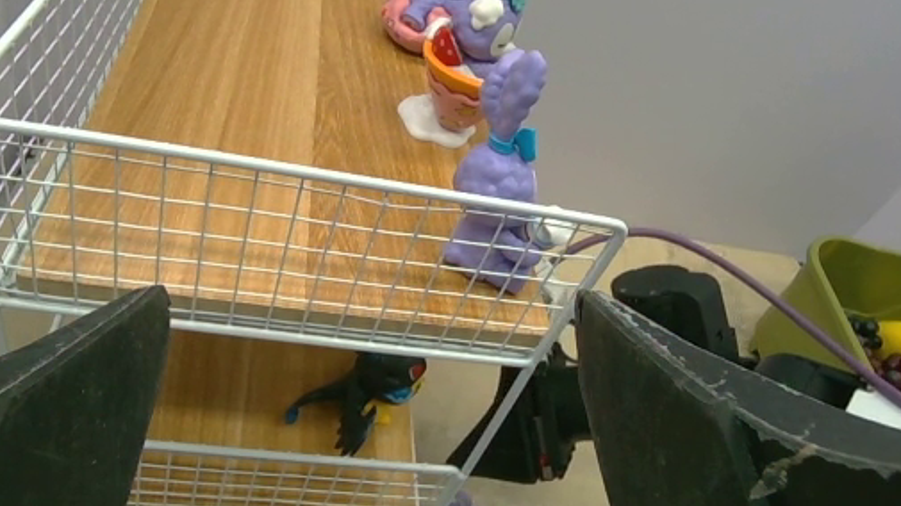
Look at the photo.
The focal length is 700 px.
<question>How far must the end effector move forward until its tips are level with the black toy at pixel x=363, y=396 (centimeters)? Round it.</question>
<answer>The black toy at pixel x=363, y=396: 9 centimeters.</answer>
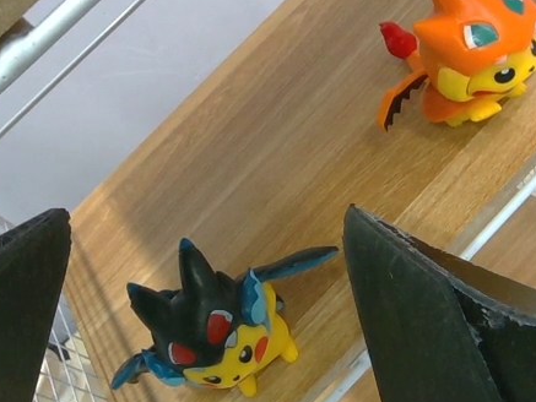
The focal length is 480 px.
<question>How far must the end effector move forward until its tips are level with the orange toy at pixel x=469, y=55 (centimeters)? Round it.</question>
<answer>The orange toy at pixel x=469, y=55: 6 centimeters.</answer>
